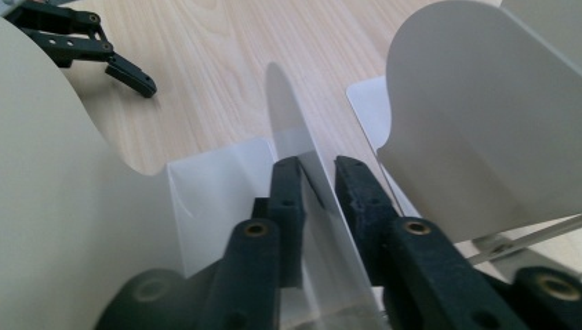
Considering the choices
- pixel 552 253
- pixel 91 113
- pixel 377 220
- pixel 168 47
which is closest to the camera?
pixel 377 220

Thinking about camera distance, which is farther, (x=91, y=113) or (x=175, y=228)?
(x=91, y=113)

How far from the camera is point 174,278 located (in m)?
0.062

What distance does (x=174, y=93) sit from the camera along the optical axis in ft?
0.880

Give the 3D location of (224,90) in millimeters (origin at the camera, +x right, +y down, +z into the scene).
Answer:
(-60, -67, 269)

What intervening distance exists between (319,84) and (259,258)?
0.231m

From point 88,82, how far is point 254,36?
6.28 inches

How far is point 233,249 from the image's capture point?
0.214 feet

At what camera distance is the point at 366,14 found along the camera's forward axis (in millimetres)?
307

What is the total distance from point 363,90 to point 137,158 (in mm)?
201

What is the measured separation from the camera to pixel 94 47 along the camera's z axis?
8.87 inches

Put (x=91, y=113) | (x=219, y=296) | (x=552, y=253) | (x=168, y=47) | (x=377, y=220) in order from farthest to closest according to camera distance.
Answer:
(x=168, y=47) > (x=91, y=113) > (x=552, y=253) > (x=377, y=220) > (x=219, y=296)

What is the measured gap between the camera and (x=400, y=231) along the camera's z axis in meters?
0.069

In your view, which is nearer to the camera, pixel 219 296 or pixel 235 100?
pixel 219 296

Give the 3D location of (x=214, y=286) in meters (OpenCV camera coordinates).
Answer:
(-0.014, 0.023, 0.056)

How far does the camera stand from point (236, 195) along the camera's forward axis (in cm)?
23.1

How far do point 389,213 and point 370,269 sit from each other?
16mm

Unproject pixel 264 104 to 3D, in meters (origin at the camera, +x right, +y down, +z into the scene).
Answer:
(-0.023, -0.053, 0.262)

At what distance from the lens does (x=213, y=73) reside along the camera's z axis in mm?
276

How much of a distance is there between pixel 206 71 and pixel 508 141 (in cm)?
24.9

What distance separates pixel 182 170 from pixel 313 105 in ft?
0.402

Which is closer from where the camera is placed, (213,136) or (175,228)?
(175,228)

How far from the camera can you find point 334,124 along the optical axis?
25.5 cm
